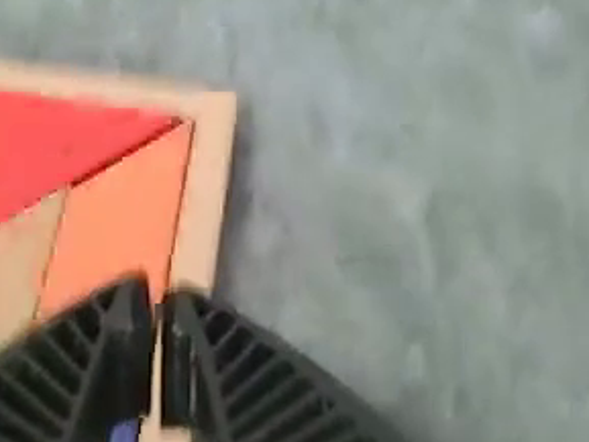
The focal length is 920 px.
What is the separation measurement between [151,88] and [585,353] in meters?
0.11

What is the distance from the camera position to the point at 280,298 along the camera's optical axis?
20.0 centimetres

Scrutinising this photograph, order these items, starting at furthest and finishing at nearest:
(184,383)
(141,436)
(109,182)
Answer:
(109,182) → (141,436) → (184,383)

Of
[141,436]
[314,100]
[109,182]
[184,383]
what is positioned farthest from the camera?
[314,100]

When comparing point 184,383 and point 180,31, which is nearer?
point 184,383

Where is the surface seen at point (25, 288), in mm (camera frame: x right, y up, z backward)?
(-55, -14, -187)

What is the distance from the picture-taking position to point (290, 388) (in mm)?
104

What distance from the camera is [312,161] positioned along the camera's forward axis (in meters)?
0.22

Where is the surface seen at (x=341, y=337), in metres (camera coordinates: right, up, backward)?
(0.010, -0.024, -0.197)

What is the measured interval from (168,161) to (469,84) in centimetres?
8.1

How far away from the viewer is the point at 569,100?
0.23 metres

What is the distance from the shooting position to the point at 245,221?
0.21 metres

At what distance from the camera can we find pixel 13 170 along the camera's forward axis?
199mm

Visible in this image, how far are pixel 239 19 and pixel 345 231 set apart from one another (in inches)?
2.60

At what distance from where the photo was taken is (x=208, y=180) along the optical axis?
0.20 meters

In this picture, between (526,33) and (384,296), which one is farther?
(526,33)

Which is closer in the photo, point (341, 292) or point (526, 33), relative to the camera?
point (341, 292)

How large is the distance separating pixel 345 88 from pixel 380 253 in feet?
0.15

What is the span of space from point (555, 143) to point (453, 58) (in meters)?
0.03

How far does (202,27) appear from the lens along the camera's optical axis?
0.23m

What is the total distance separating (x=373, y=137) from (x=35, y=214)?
0.268ft

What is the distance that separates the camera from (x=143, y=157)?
0.20 metres

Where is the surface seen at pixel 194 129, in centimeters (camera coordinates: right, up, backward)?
(-2.3, 2.1, -20.8)
